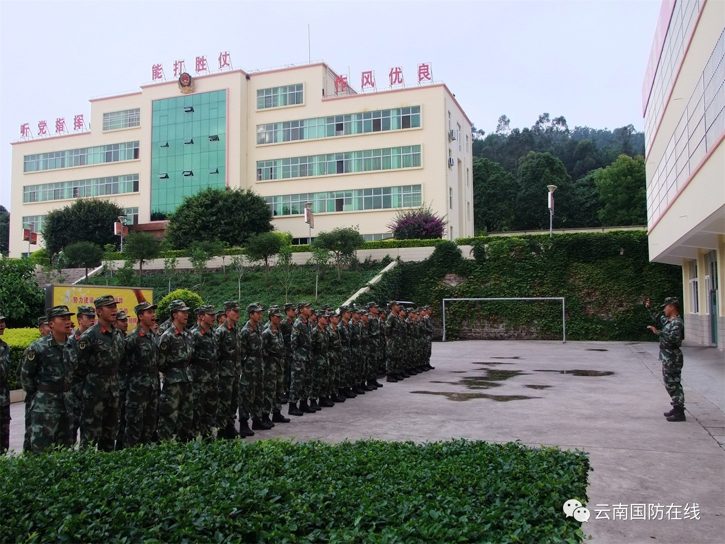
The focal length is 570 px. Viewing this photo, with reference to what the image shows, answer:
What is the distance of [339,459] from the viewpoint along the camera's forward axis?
366cm

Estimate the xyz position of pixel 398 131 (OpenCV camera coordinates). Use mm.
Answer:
(1928, -7608, 30969)

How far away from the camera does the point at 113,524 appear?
268 cm

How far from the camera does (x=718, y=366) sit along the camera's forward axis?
38.4ft

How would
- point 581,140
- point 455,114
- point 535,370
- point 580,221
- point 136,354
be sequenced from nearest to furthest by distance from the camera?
1. point 136,354
2. point 535,370
3. point 455,114
4. point 580,221
5. point 581,140

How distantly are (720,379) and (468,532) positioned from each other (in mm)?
9358

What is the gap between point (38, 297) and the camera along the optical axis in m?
13.8

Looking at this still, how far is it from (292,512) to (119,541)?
30.8 inches

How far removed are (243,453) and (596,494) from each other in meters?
2.63

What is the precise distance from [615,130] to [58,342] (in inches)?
2864

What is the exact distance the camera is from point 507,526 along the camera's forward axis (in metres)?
2.65

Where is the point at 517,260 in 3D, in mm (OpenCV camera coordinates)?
(6152, -461, 22656)

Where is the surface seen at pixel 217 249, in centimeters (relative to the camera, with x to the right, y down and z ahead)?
(-653, -102, 2566)

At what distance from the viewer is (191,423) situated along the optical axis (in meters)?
5.53

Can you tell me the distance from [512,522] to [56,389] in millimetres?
3709

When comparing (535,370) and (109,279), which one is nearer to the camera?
(535,370)

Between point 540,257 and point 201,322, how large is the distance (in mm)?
18562

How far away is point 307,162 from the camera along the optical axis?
108ft

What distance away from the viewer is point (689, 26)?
10.2 metres

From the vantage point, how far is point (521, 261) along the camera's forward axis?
22578 millimetres

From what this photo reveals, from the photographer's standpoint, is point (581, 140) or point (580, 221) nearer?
point (580, 221)

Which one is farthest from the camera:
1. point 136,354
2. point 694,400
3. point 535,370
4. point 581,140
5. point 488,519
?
point 581,140

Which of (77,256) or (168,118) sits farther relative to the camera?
(168,118)
